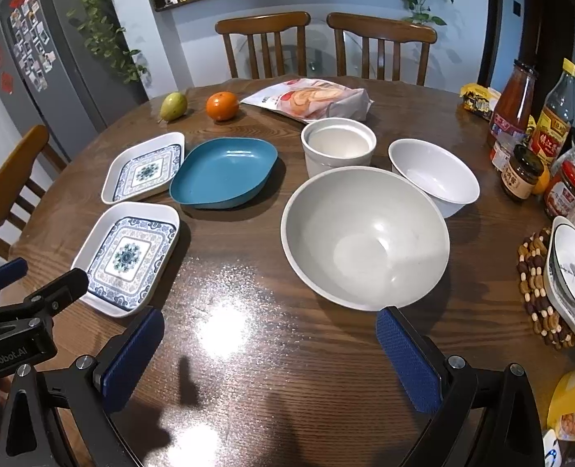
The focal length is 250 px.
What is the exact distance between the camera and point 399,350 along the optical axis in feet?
0.28

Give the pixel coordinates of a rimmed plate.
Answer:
(573,272)

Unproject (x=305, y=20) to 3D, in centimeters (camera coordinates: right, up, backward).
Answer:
(9.7, 91.8, -80.8)

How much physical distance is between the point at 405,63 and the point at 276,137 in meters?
1.22

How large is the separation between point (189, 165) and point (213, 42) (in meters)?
1.26

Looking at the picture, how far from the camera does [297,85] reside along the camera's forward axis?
1.484 feet

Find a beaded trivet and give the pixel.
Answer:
(536,303)

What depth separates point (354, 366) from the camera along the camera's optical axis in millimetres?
183

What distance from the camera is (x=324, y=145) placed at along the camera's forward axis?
293mm

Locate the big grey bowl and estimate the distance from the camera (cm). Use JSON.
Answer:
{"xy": [366, 238], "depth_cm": 24.3}

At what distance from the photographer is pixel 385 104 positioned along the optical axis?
16.76 inches

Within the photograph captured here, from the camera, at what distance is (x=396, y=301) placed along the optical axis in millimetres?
174

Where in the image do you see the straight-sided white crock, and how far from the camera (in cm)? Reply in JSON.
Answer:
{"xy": [338, 146], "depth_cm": 29.4}

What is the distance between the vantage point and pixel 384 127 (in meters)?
0.38

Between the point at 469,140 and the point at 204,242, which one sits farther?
the point at 469,140

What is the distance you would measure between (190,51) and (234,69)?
0.43 m

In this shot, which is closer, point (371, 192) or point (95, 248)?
point (371, 192)

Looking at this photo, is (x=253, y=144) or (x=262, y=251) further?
(x=253, y=144)

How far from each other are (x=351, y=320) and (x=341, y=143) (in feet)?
0.67

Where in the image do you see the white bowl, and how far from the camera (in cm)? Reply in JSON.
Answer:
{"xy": [432, 175], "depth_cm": 28.2}

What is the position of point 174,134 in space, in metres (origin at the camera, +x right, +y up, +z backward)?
(-0.194, 0.173, -0.384)

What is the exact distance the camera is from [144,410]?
16.1 centimetres
